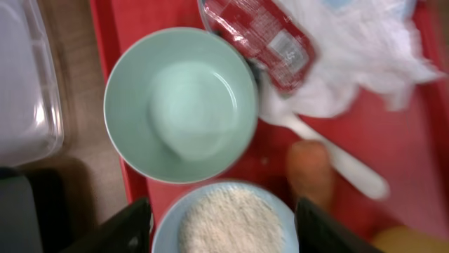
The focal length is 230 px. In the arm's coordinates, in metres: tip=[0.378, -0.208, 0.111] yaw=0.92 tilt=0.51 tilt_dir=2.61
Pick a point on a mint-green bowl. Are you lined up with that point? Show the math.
Mint-green bowl: pixel (181, 94)
Spot straight below the gripper: (231, 169)
Offset right in the picture ≈ -0.048 m
Offset up in the picture ≈ 0.071 m
Picture right, in the arm's axes = (cos(yaw), sin(yaw)) = (cos(0.92), sin(0.92)) = (0.606, 0.796)
Picture up, in the arm's axes = (-sin(yaw), cos(yaw)) = (-0.796, 0.606)
Move = offset right · picture right + offset up · picture up = -0.048 · (0.606, 0.796) + 0.071 · (-0.796, 0.606) = (-0.086, 0.005) m
Goal = tip + move = (0.378, -0.208) + (-0.086, 0.005) = (0.292, -0.203) m
Distance to move = √((-0.086)² + 0.005²) = 0.086 m
Lined up (within 0.02 m)? 0.086 ≥ 0.02, so no
